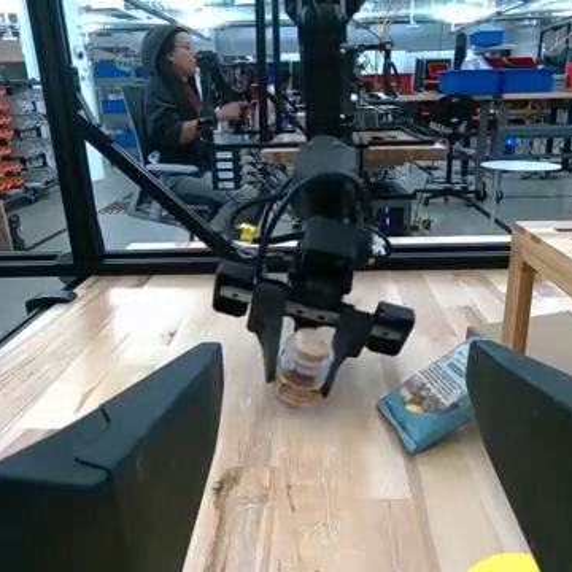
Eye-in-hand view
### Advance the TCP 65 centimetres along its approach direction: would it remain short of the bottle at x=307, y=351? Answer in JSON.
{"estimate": false}

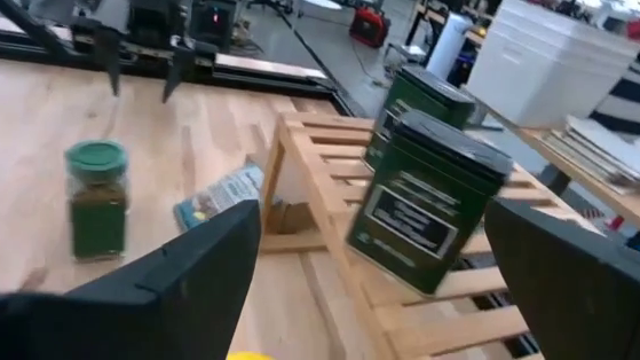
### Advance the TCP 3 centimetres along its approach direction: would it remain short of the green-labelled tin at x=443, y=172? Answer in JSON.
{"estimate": true}

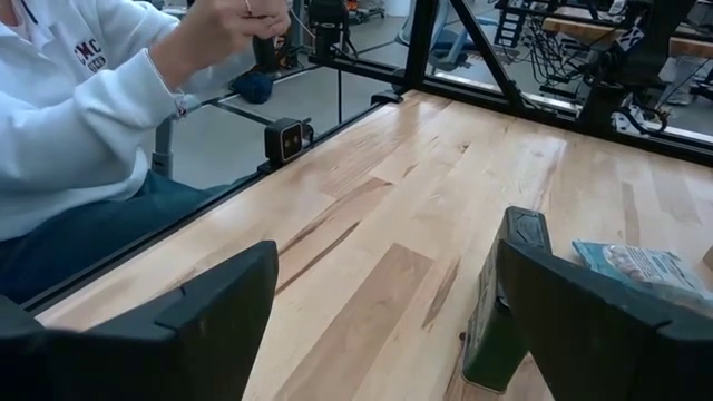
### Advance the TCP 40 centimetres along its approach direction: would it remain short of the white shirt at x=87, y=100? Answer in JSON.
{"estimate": false}

